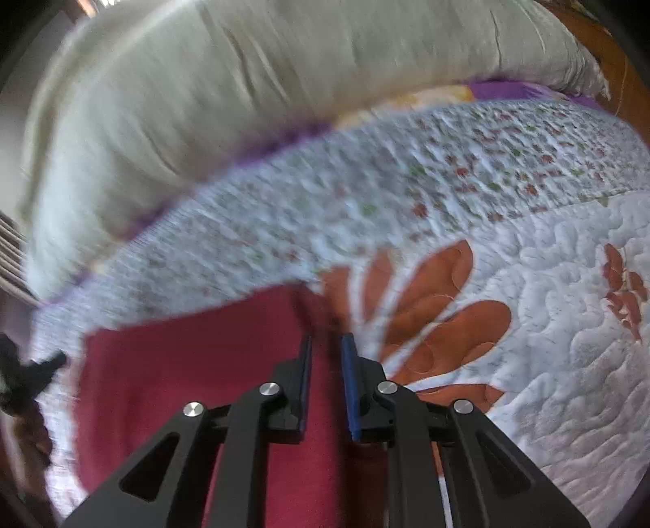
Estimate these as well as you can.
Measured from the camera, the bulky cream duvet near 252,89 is 195 millimeters away.
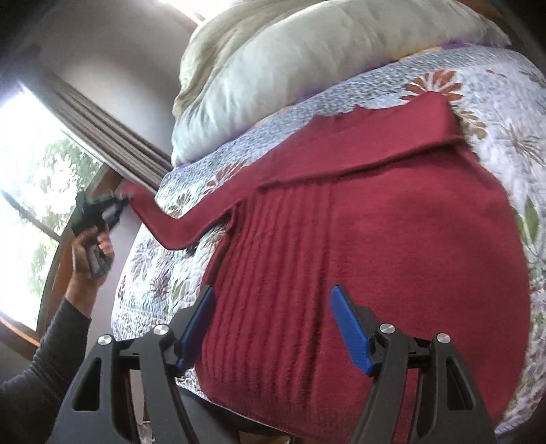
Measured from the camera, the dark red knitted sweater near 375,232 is 225 millimeters away.
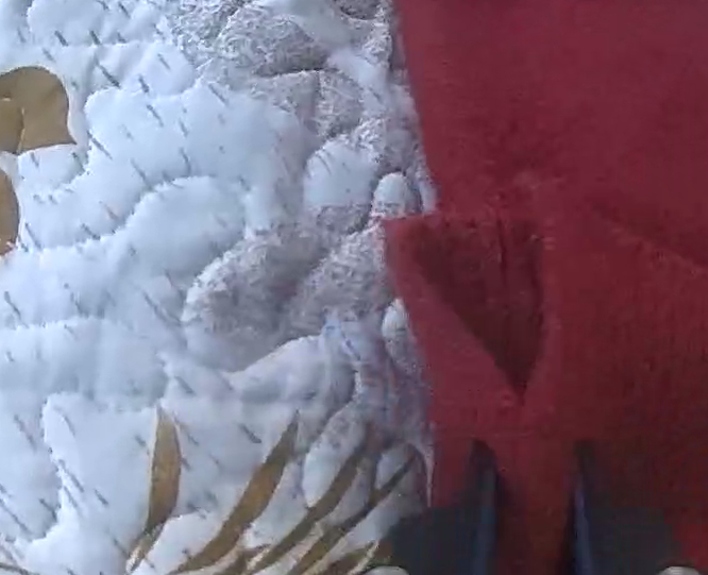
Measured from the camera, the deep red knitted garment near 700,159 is 179 millimeters away.
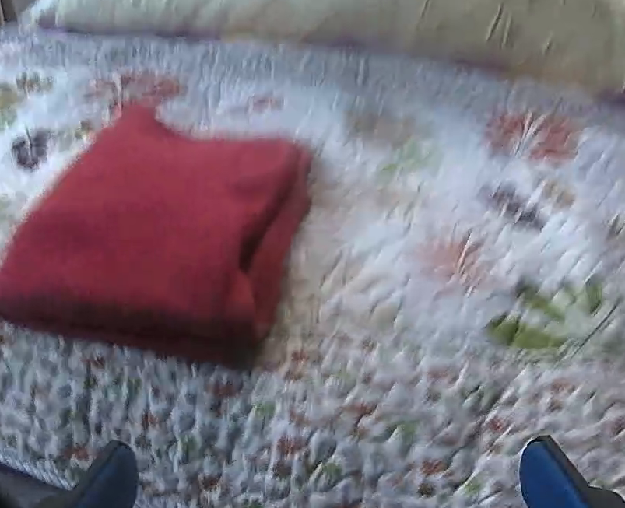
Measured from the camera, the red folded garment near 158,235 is 349 millimeters away.
